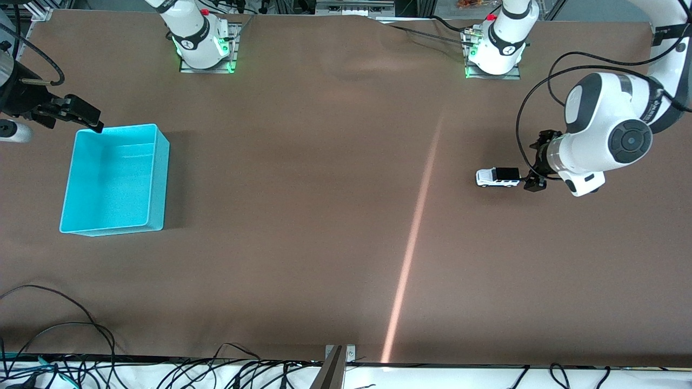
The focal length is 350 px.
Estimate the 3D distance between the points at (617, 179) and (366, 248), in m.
0.833
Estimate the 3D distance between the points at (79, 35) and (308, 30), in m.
0.847
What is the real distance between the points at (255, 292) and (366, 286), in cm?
31.8
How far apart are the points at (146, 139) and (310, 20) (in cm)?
71.8
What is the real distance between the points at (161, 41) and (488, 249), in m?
1.329
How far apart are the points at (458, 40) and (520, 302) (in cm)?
91.9
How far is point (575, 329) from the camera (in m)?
0.981
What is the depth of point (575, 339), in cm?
97.2
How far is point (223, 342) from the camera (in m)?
0.964
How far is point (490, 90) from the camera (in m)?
1.219
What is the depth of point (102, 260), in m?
1.039
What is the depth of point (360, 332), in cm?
97.8
